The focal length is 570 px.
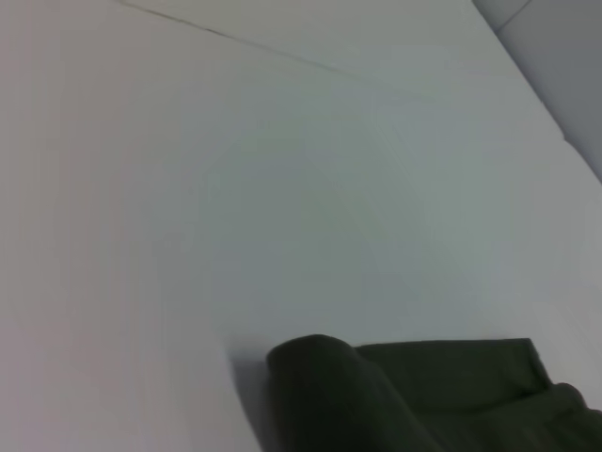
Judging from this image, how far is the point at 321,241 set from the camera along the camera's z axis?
0.290m

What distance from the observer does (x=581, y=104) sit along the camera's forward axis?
75.1cm

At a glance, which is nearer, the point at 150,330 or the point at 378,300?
the point at 150,330

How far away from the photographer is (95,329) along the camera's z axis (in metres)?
0.187

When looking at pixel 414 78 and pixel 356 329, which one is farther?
pixel 414 78

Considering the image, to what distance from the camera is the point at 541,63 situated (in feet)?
2.588

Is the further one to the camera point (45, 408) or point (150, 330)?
point (150, 330)

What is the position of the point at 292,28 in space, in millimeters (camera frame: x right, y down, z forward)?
(-2, -144, 411)

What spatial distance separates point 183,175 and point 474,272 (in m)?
0.211

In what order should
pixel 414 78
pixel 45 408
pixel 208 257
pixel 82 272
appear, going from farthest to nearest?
pixel 414 78, pixel 208 257, pixel 82 272, pixel 45 408

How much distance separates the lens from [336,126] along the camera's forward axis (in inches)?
14.60

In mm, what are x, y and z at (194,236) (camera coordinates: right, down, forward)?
(-42, 3, 238)

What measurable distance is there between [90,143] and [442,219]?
0.798ft

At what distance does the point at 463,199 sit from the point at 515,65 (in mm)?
469

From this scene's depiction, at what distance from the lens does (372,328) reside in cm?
27.7

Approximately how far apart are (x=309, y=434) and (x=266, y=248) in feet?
0.294

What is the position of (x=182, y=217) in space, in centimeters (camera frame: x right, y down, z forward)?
(-4.7, -0.5, 24.0)

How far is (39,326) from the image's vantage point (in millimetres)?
176

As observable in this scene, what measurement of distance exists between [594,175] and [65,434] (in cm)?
72.6

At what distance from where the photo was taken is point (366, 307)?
0.283 metres

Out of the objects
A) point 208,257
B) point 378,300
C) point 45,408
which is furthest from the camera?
point 378,300

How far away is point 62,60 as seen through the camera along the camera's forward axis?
0.815 feet

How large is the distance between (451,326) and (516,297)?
0.315 ft
